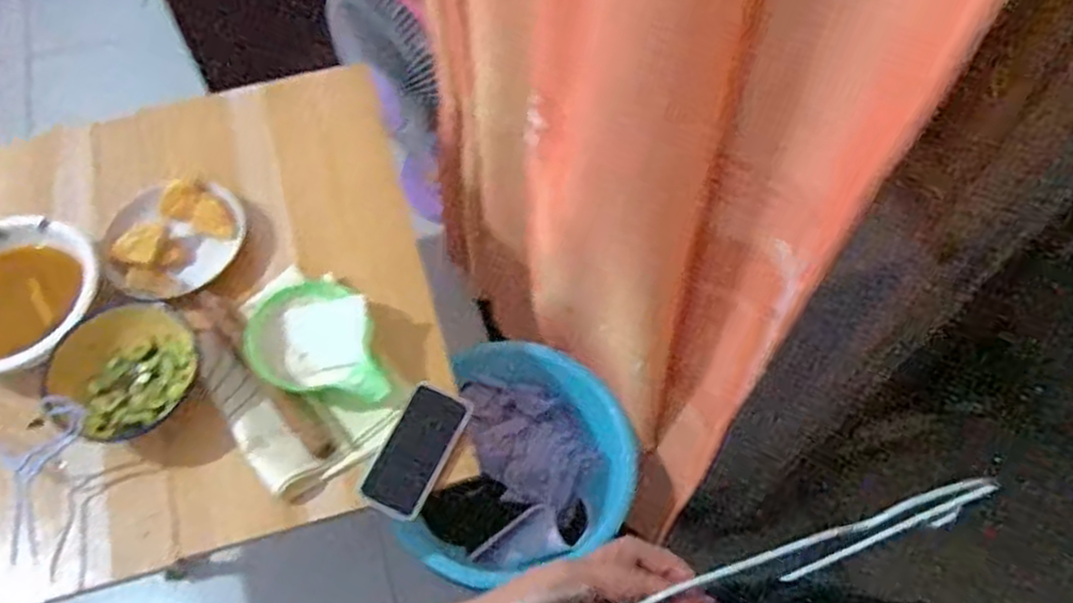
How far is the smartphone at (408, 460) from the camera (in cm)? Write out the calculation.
Opposite edges: (447, 393), (383, 512)
True size parallel to the image plane ≈ 15.7 cm
Size in pixels = √((447 - 383)² + (512 - 393)²) = 135 px
Focal length ≈ 770 px
Depth = focal length · true size / size in pixels = 770 · 15.7 / 135 = 89.5 cm
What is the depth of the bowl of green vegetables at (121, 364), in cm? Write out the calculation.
Opposite edges: (44, 374), (198, 374)
True size parallel to the image plane ≈ 18.0 cm
Size in pixels = 198 - 44 = 154 px
Depth = focal length · true size / size in pixels = 770 · 18.0 / 154 = 90.0 cm
